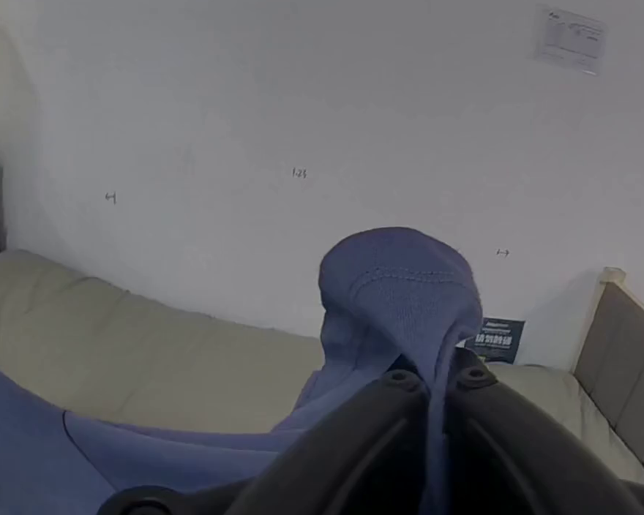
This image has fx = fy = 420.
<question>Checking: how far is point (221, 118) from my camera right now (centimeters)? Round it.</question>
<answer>113 cm.</answer>
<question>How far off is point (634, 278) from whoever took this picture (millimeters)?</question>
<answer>1050 mm.</answer>
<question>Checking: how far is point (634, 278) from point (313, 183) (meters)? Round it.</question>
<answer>1.03 m.</answer>
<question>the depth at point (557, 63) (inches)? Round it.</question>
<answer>35 in.</answer>
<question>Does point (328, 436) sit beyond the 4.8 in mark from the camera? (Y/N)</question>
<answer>N.</answer>
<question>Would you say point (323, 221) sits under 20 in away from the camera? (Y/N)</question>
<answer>N.</answer>
